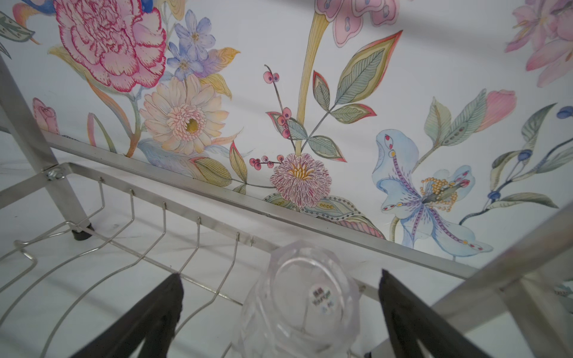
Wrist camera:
The point at x=53, y=26 is at a depth of 26.8 cm.
In camera coordinates, the point at x=313, y=193 has a depth of 31.3 cm.
Looking at the point at x=263, y=74 and the point at x=403, y=63, the one further back is the point at x=263, y=74.
As the crow flies, the point at x=313, y=193 to the point at x=315, y=108 is 12.2 cm.
The camera sees the point at x=315, y=108 at a depth of 25.5 cm.
Depth-wise, of the point at x=364, y=197 and the point at x=167, y=318, the nearer is the point at x=167, y=318.
The straight-line distance between the point at x=263, y=74 and the point at x=53, y=26 is 29.2 cm.
